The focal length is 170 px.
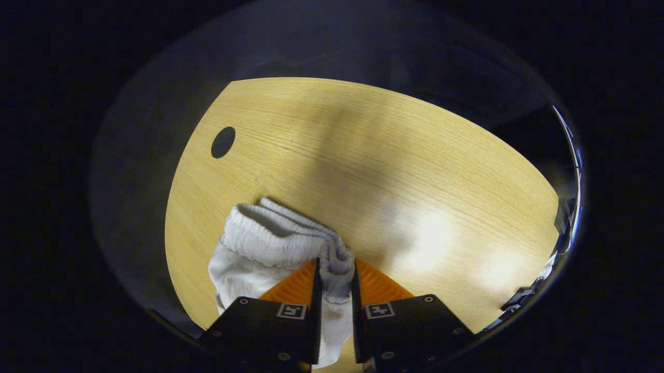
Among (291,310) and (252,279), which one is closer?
(291,310)

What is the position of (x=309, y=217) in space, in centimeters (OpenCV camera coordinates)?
(-2.0, 1.8, 18.4)

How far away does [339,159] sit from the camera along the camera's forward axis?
0.594 feet

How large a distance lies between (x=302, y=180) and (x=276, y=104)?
14.8 cm

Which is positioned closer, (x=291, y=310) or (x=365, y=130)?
(x=291, y=310)

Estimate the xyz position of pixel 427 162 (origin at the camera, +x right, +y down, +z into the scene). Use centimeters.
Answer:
(10.7, -4.9, 15.8)

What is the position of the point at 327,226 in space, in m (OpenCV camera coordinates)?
(-0.001, 0.028, 0.179)

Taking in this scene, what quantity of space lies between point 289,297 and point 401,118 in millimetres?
223

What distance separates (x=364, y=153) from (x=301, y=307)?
0.554 ft

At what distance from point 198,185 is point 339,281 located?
283 mm

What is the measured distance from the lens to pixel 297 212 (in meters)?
0.187

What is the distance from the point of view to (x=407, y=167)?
164 mm

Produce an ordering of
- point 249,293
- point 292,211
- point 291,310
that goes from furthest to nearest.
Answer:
point 292,211 > point 249,293 > point 291,310

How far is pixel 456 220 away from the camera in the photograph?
0.146 metres

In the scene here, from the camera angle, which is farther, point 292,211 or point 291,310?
point 292,211

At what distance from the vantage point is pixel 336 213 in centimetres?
17.9

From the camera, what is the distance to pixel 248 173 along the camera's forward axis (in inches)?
8.14

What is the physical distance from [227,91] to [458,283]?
552 mm

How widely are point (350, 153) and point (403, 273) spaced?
160 millimetres

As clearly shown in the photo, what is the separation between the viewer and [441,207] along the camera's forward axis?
0.152 m

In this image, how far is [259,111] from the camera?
21.4cm

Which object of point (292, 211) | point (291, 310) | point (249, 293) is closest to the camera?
point (291, 310)

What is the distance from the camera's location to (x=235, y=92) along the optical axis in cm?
24.0
